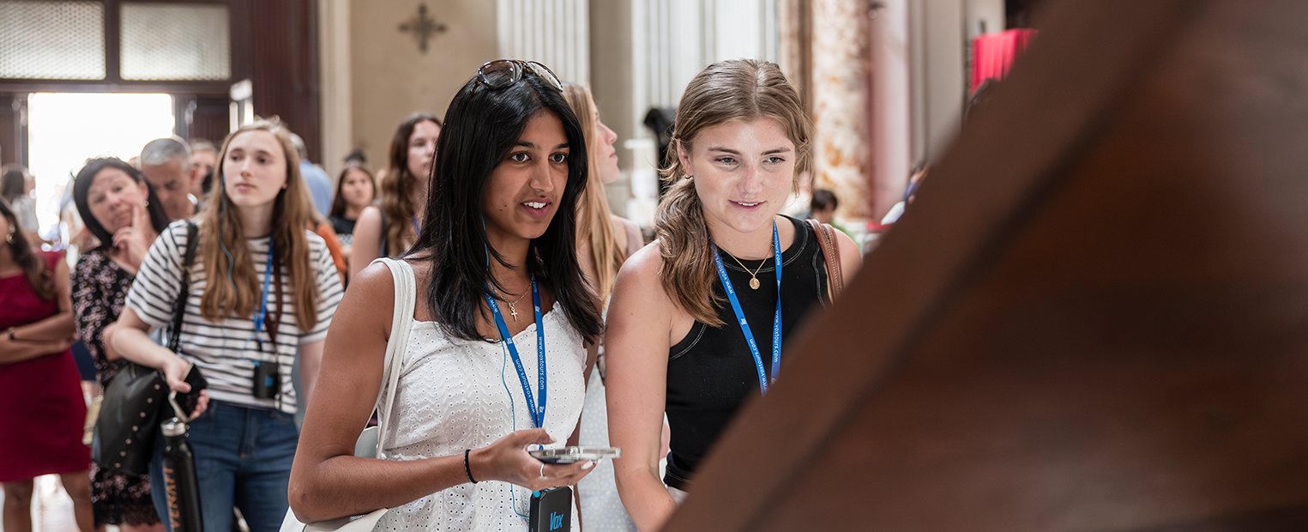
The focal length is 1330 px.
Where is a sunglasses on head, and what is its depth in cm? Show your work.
Location: (513, 74)
Edges: (478, 74), (557, 76)
Apparent size = √((557 - 478)² + (76 - 74)²) = 79 px
True size ≈ 14.0 cm
Distance from the camera = focal length · true size / apparent size = 1330 · 14.0 / 79 = 235.7 cm
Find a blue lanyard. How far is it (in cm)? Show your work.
Location: (747, 323)
Edges: (767, 394), (772, 222)
Apparent size = √((772 - 767)² + (394 - 222)²) = 172 px
True size ≈ 29.6 cm
Distance from the camera = focal length · true size / apparent size = 1330 · 29.6 / 172 = 228.9 cm
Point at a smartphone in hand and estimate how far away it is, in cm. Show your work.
Location: (575, 454)
Edges: (528, 454), (622, 452)
Apparent size = √((622 - 528)² + (454 - 452)²) = 94 px
True size ≈ 13.3 cm
Distance from the camera = focal length · true size / apparent size = 1330 · 13.3 / 94 = 188.2 cm
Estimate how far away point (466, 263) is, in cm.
227.3
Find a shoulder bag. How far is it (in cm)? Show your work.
Location: (137, 397)
Edges: (111, 468), (195, 227)
Apparent size = √((195 - 111)² + (468 - 227)²) = 255 px
True size ≈ 66.3 cm
Distance from the camera = focal length · true size / apparent size = 1330 · 66.3 / 255 = 345.8 cm
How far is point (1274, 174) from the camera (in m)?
0.86
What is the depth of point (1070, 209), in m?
0.88
